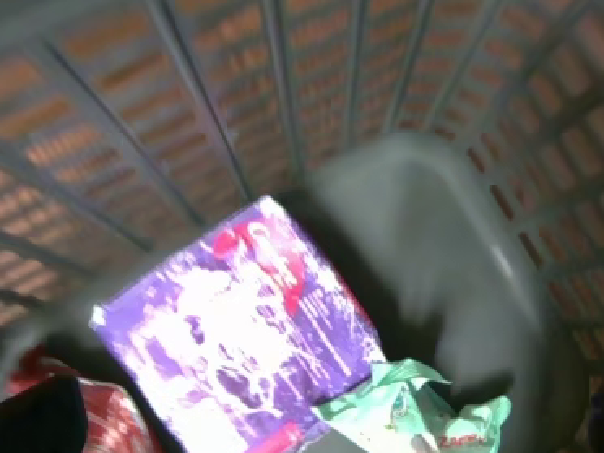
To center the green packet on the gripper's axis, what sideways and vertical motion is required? Right by 32 millimeters, then down by 149 millimeters
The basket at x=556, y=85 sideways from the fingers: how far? Right by 106 millimeters
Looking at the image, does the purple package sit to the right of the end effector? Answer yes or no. No
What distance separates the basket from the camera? ~251 millimeters
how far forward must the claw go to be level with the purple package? ~154 millimeters
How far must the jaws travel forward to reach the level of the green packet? ~137 millimeters
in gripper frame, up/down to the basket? Up by 19 millimeters
